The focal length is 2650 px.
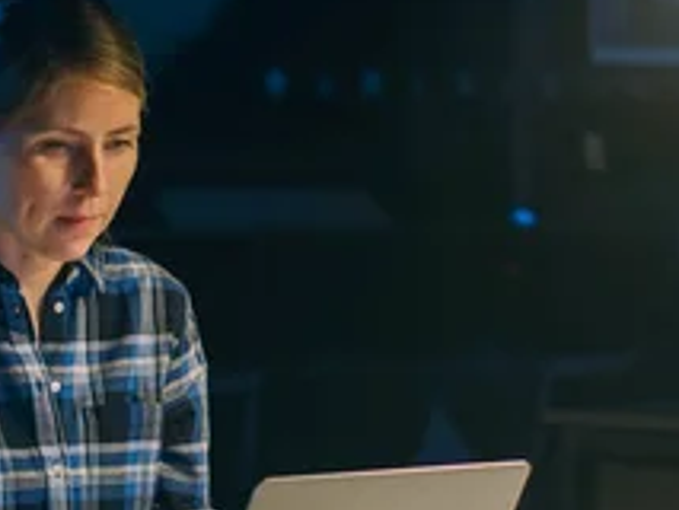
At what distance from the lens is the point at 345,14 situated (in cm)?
698

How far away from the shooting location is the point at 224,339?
618 cm

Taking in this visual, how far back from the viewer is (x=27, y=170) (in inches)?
96.3

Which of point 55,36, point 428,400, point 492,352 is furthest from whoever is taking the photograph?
point 492,352

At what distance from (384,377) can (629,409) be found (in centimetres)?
111

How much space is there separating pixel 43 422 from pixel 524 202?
4506 mm

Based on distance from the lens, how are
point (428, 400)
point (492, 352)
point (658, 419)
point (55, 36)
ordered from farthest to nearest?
point (492, 352)
point (428, 400)
point (658, 419)
point (55, 36)

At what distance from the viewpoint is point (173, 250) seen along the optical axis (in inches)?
241

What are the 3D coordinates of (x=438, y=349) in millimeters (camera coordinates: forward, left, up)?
(6767, -253, -240)

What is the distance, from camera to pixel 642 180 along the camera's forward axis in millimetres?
7290

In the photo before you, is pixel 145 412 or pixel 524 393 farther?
pixel 524 393

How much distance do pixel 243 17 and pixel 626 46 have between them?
107 centimetres

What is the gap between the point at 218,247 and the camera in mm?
6252

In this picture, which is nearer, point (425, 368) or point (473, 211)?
point (425, 368)

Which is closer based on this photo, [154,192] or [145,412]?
[145,412]

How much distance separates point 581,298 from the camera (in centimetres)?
703

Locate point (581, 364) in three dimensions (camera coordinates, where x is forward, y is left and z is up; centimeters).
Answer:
(663, -61, -28)

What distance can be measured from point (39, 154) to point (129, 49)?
16 cm

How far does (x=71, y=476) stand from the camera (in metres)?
2.57

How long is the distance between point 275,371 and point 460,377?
0.56m

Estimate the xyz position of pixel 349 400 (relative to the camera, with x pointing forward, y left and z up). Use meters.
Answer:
(5.76, -0.02, -0.32)

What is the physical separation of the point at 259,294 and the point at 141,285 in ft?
11.9

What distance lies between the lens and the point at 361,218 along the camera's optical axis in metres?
6.57
